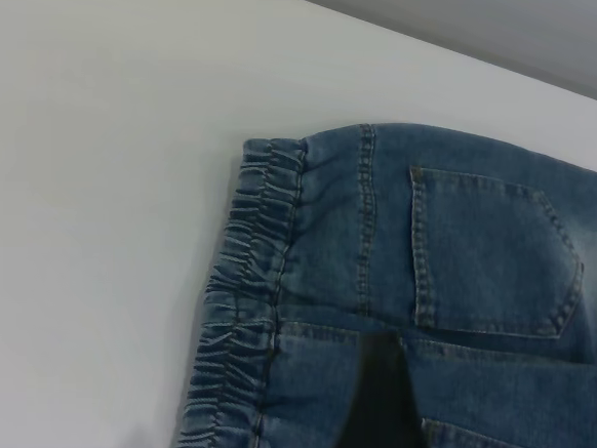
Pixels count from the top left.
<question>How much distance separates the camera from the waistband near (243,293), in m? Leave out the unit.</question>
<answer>0.369</answer>
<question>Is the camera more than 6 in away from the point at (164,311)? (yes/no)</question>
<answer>Yes</answer>
